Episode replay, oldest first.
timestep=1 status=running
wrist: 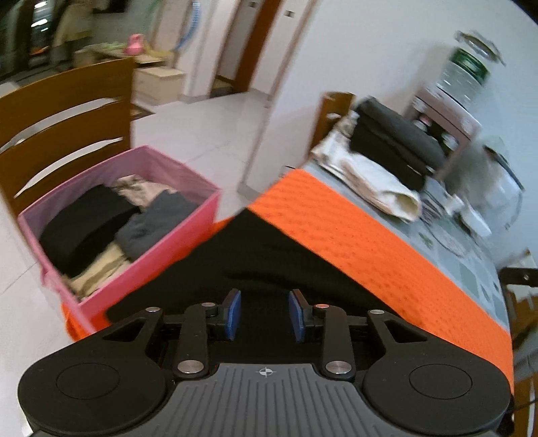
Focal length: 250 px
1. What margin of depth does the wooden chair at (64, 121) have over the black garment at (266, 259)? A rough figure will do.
That's about 76 millimetres.
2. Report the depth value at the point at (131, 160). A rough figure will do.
It's about 575 millimetres away.
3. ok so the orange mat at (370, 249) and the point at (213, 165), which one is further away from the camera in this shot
The point at (213, 165) is further.
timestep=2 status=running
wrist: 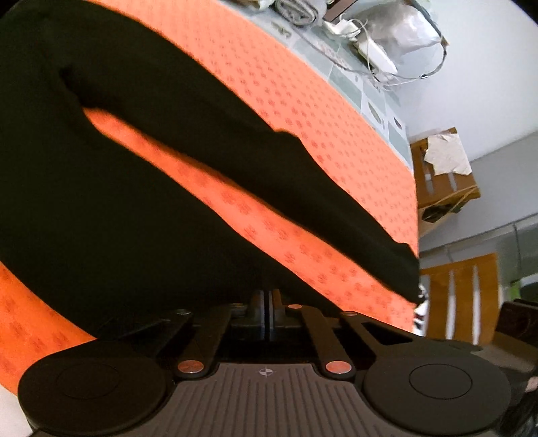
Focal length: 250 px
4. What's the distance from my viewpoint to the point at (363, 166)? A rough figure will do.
Maybe 370 millimetres.
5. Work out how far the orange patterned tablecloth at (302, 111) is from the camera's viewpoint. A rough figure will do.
Around 321 millimetres.
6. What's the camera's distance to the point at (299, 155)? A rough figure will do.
262 millimetres.
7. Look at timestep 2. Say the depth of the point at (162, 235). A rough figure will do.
Depth: 167 millimetres.
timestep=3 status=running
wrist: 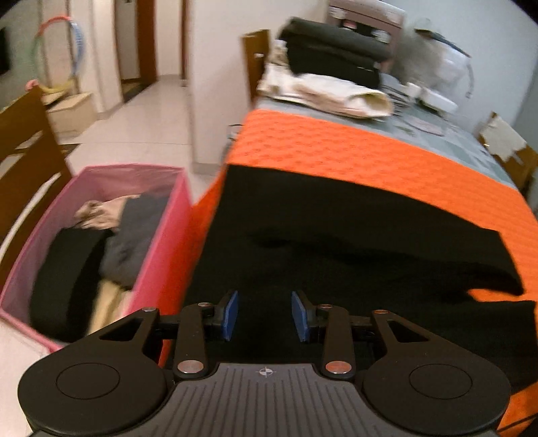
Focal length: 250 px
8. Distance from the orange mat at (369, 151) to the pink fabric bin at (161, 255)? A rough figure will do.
Roughly 385 millimetres.
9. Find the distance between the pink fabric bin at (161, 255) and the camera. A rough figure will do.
It's roughly 375 millimetres from the lens.
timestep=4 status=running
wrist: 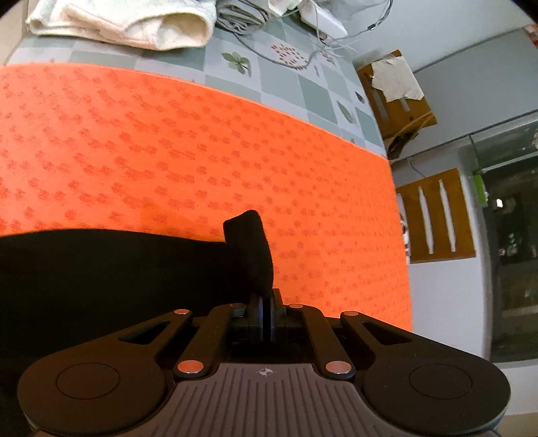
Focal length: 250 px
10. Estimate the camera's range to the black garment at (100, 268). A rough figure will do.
I'd estimate 176 millimetres.
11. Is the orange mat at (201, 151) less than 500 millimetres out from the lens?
Yes.
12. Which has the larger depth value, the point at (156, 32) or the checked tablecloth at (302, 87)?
The checked tablecloth at (302, 87) sits farther back.
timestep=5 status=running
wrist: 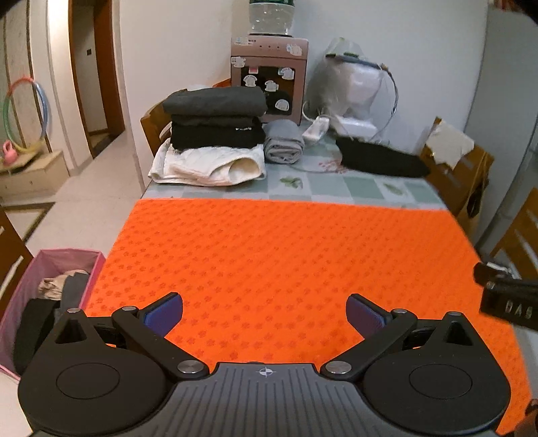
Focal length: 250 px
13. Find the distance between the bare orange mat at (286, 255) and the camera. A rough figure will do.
429 millimetres from the camera.
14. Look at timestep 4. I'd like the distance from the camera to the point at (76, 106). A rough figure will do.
Its depth is about 184 millimetres.
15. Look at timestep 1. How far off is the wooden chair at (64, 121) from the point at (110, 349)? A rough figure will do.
About 596 millimetres.
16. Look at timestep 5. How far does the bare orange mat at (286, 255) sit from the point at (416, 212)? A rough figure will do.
Around 370 millimetres, point to point.
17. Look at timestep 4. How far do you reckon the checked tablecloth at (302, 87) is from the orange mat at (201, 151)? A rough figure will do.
284 millimetres
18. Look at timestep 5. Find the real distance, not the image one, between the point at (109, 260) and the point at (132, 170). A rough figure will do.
Looks like 2074 millimetres.
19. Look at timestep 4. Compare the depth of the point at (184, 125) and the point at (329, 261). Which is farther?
The point at (329, 261), I'd say.
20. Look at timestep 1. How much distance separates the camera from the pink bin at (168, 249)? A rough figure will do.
Looks like 449 millimetres.
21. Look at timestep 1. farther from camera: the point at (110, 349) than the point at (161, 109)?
No.
